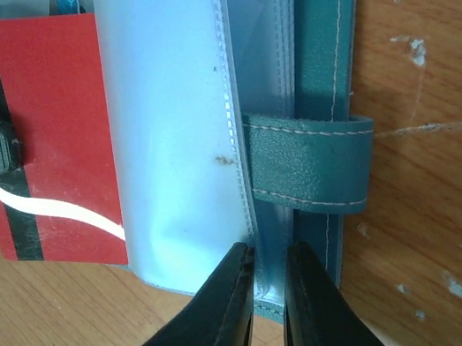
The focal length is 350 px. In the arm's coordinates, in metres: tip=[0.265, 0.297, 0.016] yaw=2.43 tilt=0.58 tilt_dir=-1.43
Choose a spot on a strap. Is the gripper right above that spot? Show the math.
Strap: at (308, 164)
Going straight down, the gripper lands at: (273, 256)
Offset right in the image ≈ 0.014 m
Offset up in the image ≈ 0.028 m
Image right, in the arm's axes = (cos(yaw), sin(yaw)) = (cos(2.43), sin(2.43)) = (-0.757, 0.653)
Image up, in the arm's axes = (-sin(yaw), cos(yaw)) = (-0.653, -0.757)
Move = offset right · image right + offset up · image up = 0.014 · (-0.757, 0.653) + 0.028 · (-0.653, -0.757) = (-0.029, -0.012) m
New position = tip + move = (0.265, 0.297) + (-0.029, -0.012) = (0.236, 0.285) m
Distance to move = √((-0.029)² + (-0.012)²) = 0.031 m
Lined up (within 0.02 m)? 0.031 ≥ 0.02, so no
